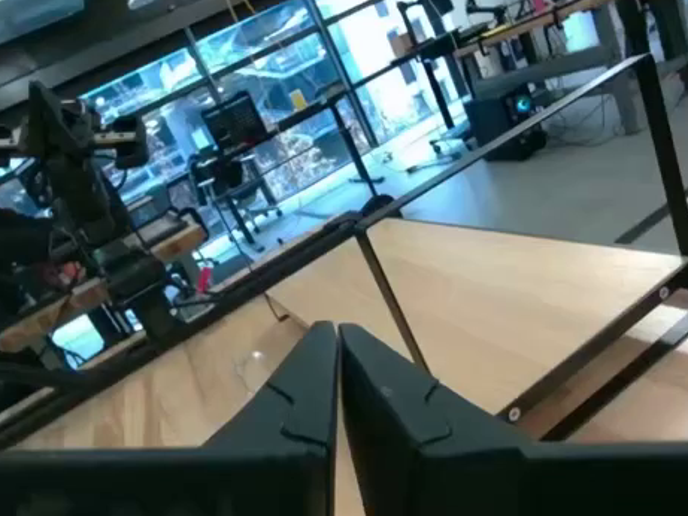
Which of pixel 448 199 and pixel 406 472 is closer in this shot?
pixel 406 472

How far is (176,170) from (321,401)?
4691mm

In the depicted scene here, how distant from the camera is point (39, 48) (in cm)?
399.3

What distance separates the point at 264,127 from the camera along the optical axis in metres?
4.338

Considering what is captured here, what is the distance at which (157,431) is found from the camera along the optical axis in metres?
0.514

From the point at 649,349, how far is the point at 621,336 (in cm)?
3.3

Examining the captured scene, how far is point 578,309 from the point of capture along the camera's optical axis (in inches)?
13.10

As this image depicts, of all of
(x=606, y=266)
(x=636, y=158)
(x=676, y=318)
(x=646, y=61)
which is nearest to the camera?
(x=646, y=61)

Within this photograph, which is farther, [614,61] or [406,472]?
[614,61]

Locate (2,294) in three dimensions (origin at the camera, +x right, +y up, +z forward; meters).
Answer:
(-1.204, -0.129, 1.604)

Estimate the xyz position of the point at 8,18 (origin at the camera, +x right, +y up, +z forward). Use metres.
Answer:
(-2.606, 1.863, 3.528)

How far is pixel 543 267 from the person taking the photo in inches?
15.58

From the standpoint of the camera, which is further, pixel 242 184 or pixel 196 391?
pixel 242 184

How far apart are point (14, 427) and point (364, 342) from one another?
78.4cm

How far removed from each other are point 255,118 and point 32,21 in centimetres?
195.4

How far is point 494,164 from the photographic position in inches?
150.18

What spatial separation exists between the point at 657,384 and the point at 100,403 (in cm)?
64.2

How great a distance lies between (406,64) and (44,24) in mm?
3182

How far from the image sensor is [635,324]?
314 mm

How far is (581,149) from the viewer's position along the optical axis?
3.280 metres

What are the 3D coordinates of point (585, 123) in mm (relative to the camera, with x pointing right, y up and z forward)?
(1741, 979, 3674)

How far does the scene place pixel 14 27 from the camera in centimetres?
364.9

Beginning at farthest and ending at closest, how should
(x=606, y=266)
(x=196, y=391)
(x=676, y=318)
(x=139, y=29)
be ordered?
(x=139, y=29), (x=196, y=391), (x=606, y=266), (x=676, y=318)
